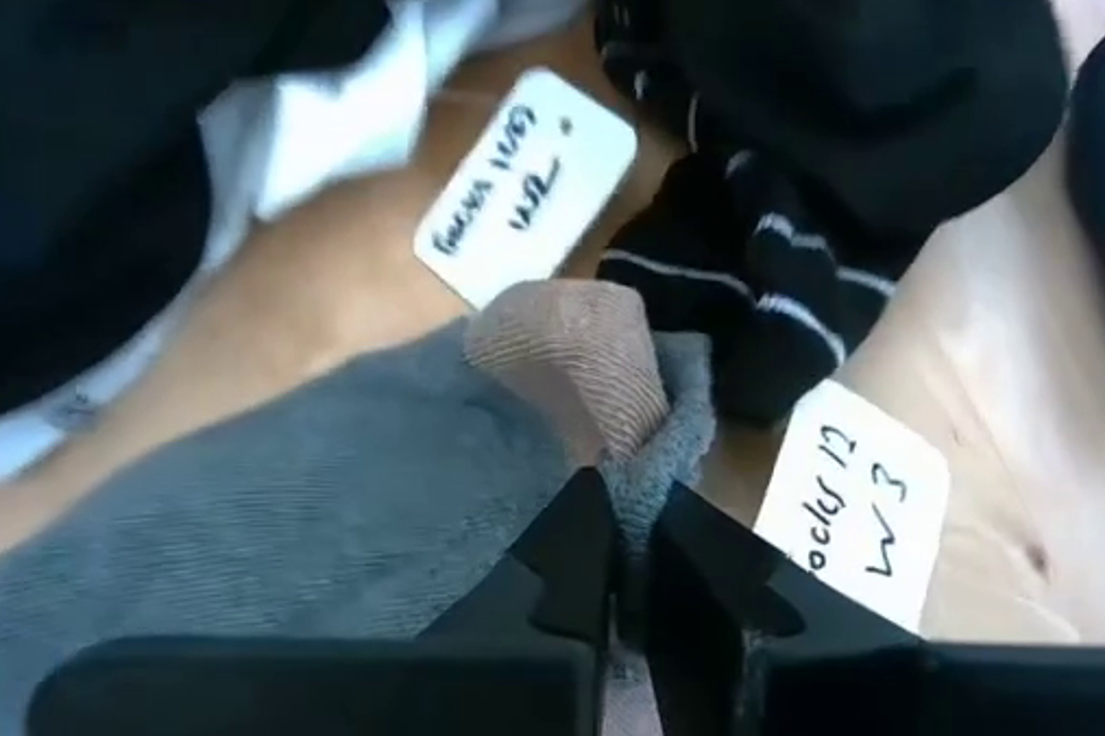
Tell me how far into the scene the black garment at pixel (22,94) sits, measured from the camera. Use millimeters. About 127 mm.
Figure out the length of the paper tag at pixel (541,170). Use millimeters. About 52 mm.
